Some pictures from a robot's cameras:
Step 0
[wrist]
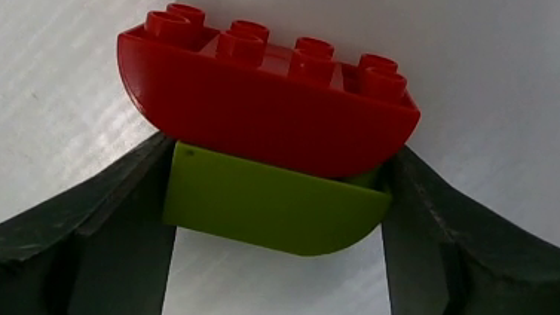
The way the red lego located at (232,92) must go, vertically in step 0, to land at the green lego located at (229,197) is down.
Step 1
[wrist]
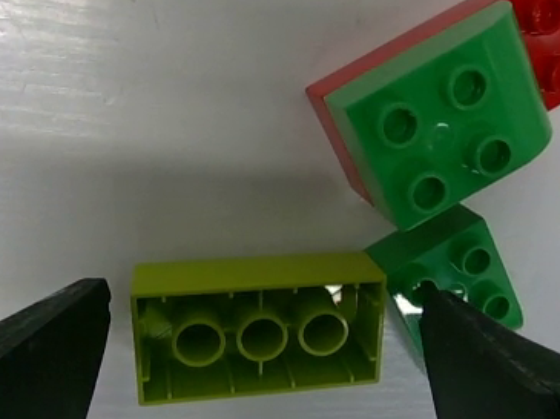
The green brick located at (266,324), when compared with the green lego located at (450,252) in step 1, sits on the left.
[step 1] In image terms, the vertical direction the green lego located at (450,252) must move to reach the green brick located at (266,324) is down.
